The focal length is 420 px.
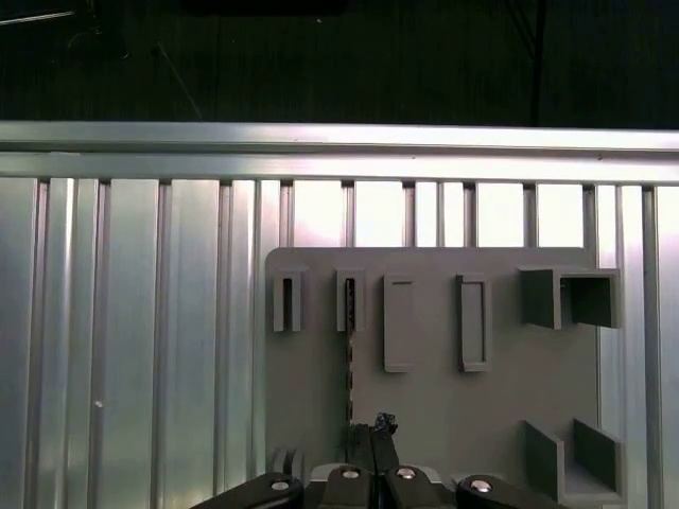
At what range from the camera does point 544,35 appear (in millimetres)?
1114

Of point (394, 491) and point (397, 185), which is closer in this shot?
point (394, 491)

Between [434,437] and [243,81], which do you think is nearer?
[434,437]

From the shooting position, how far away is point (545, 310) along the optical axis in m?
0.23

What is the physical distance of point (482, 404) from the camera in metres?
0.26

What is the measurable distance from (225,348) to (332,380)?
71 mm

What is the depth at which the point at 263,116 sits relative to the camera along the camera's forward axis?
3.582 ft

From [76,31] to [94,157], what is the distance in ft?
3.67

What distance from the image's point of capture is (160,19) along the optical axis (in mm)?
1100

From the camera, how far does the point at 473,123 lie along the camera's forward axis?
3.600 ft

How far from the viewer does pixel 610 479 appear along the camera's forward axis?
228 millimetres

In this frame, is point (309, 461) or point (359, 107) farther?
point (359, 107)

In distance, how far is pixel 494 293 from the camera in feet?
0.87

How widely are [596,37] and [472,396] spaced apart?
125.4 cm

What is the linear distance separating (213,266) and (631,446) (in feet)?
0.96

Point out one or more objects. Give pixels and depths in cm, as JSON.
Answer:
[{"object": "grey holder", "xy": [424, 420], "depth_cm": 26.1}]

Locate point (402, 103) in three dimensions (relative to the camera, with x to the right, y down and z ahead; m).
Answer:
(0.165, -0.408, 1.096)

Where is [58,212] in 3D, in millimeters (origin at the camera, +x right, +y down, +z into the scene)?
(-182, -30, 269)
